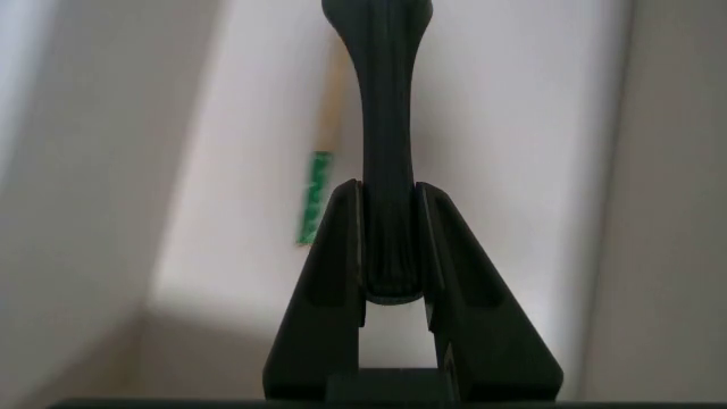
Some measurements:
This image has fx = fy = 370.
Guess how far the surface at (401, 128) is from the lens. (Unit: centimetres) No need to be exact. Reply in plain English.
The surface at (401, 128) is at a depth of 13 centimetres.
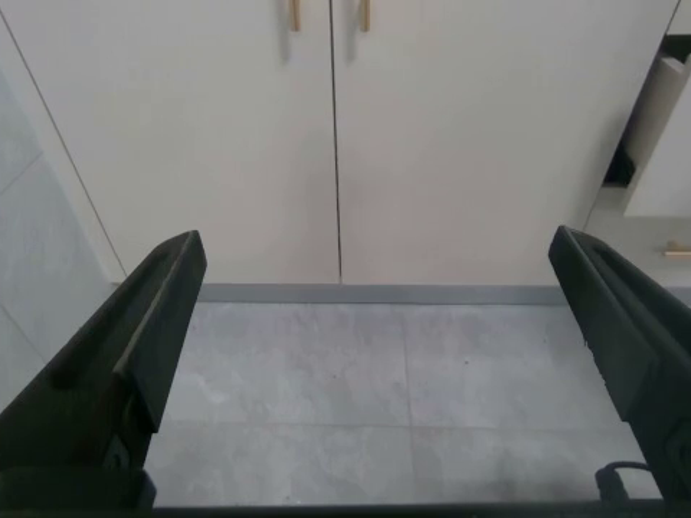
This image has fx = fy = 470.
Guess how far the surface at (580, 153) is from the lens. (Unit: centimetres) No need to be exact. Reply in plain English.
The surface at (580, 153) is at a depth of 71 centimetres.
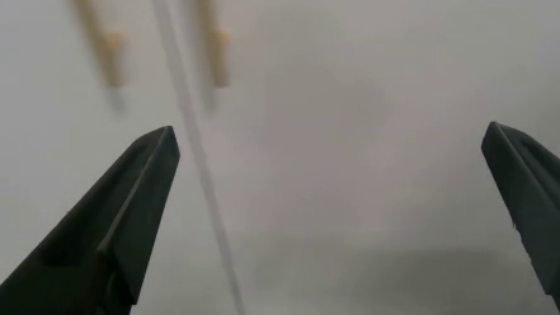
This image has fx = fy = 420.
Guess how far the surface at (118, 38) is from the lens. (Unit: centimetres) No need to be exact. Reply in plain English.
The surface at (118, 38) is at a depth of 32 centimetres.
